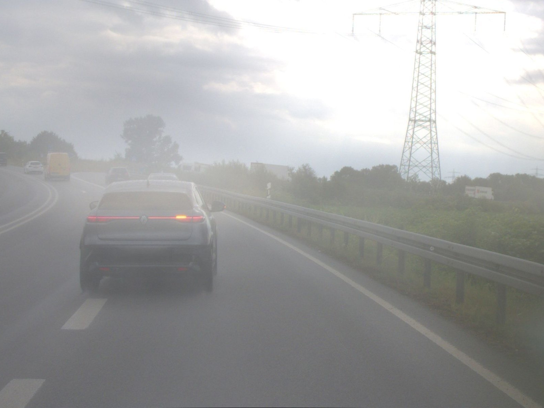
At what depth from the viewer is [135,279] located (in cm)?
1407

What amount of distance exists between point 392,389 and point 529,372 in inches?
55.6

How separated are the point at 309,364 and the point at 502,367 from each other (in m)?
1.60

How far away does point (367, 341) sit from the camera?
36.5 ft

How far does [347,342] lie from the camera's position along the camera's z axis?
11175 millimetres

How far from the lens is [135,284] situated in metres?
14.1

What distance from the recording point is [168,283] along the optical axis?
14121 mm

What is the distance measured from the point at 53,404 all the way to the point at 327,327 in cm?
491

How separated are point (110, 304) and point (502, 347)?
5272mm

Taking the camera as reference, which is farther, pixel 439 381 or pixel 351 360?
pixel 351 360

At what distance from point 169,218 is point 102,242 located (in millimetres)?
860

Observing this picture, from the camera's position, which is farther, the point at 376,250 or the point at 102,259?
the point at 376,250

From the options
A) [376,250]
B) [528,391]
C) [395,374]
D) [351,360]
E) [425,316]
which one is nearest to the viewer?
[528,391]

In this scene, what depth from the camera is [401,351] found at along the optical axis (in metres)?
10.6

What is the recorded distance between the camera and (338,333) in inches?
464

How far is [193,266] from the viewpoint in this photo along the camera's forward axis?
1400 cm

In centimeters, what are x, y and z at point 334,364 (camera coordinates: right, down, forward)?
(51, 131, 960)

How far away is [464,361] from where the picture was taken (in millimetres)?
9990

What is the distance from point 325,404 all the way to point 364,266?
40.6 ft

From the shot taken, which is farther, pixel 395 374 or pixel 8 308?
pixel 8 308

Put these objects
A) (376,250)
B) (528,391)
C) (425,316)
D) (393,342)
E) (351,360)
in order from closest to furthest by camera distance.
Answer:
(528,391) → (351,360) → (393,342) → (425,316) → (376,250)

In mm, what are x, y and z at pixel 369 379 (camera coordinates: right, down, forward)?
(767, 1374, 9206)

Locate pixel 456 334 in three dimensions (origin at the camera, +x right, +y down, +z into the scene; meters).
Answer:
(1.84, 1.29, 11.61)
